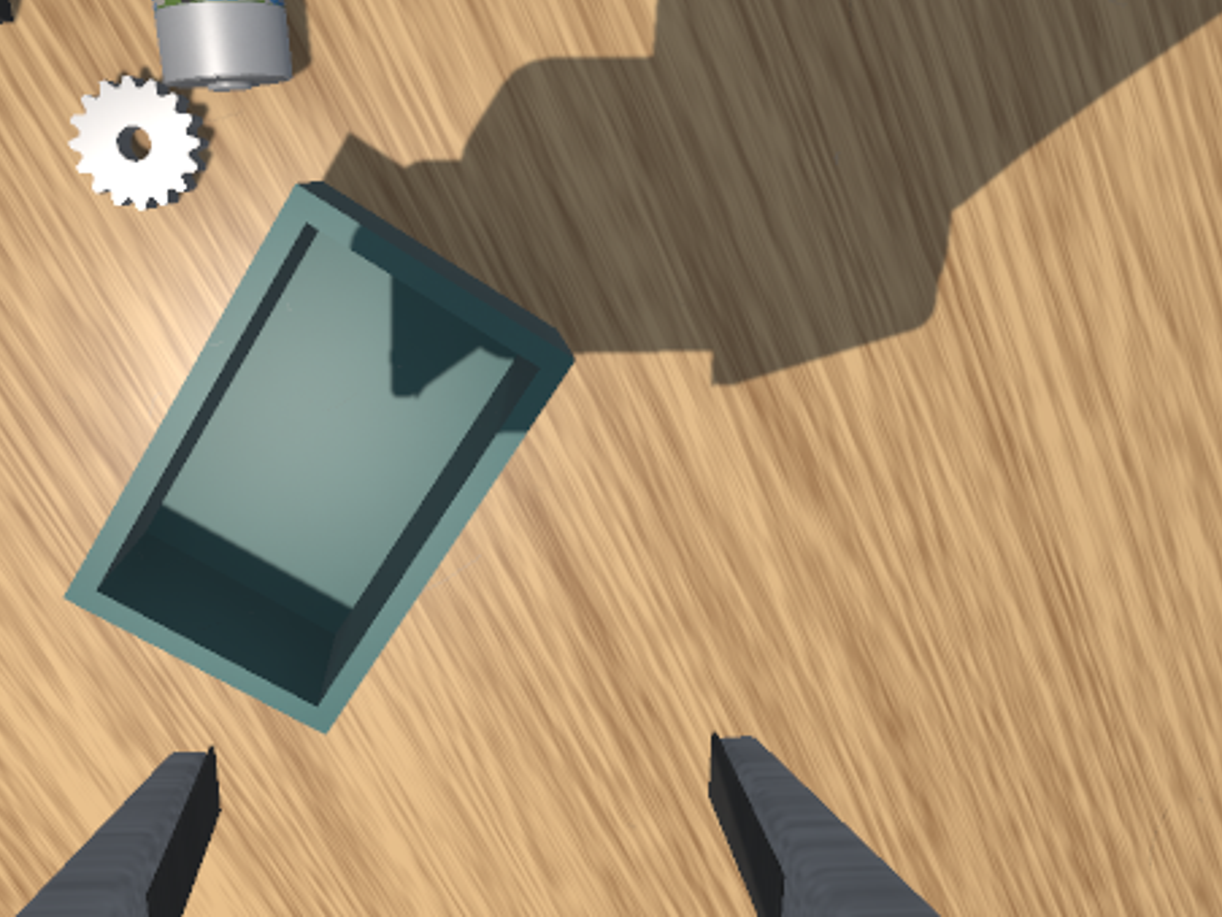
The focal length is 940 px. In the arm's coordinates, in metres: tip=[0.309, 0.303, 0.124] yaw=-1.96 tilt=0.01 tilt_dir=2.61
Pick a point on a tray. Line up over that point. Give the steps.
Tray: at (320, 458)
Going straight down, the gripper lands at: (460, 481)
Gap right in the image ≈ -0.033 m
Gap up in the image ≈ 0.008 m
Image right, in the arm's axes = (cos(yaw), sin(yaw)) = (cos(-1.96), sin(-1.96)) = (-0.379, -0.925)
Image up, in the arm's axes = (-sin(yaw), cos(yaw)) = (0.925, -0.379)
Move = gap right × image right + gap up × image up = -0.033 × (-0.379, -0.925) + 0.008 × (0.925, -0.379) = (0.020, 0.027) m
New position = tip + move = (0.309, 0.303) + (0.020, 0.027) = (0.329, 0.330) m
Distance to move = √(0.020² + 0.027²) = 0.034 m
Lined up already (within 0.02 m)? 0.034 ≥ 0.02, so no
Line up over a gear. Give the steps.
Gear: at (114, 136)
Going straight down, the gripper lands at: (460, 481)
Gap right in the image ≈ -0.073 m
Gap up in the image ≈ 0.083 m
Image right, in the arm's axes = (cos(yaw), sin(yaw)) = (cos(-1.96), sin(-1.96)) = (-0.379, -0.925)
Image up, in the arm's axes = (-sin(yaw), cos(yaw)) = (0.925, -0.379)
Move = gap right × image right + gap up × image up = -0.073 × (-0.379, -0.925) + 0.083 × (0.925, -0.379) = (0.104, 0.036) m
New position = tip + move = (0.309, 0.303) + (0.104, 0.036) = (0.413, 0.339) m
Distance to move = √(0.104² + 0.036²) = 0.110 m
Lined up already (within 0.02 m)? 0.110 ≥ 0.02, so no
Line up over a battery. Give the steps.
Battery: at (220, 14)
Going straight down, the gripper lands at: (460, 481)
Gap right in the image ≈ -0.044 m
Gap up in the image ≈ 0.104 m
Image right, in the arm's axes = (cos(yaw), sin(yaw)) = (cos(-1.96), sin(-1.96)) = (-0.379, -0.925)
Image up, in the arm's axes = (-sin(yaw), cos(yaw)) = (0.925, -0.379)
Move = gap right × image right + gap up × image up = -0.044 × (-0.379, -0.925) + 0.104 × (0.925, -0.379) = (0.113, 0.001) m
New position = tip + move = (0.309, 0.303) + (0.113, 0.001) = (0.422, 0.304) m
Distance to move = √(0.113² + 0.001²) = 0.113 m
Lined up already (within 0.02 m)? 0.113 ≥ 0.02, so no
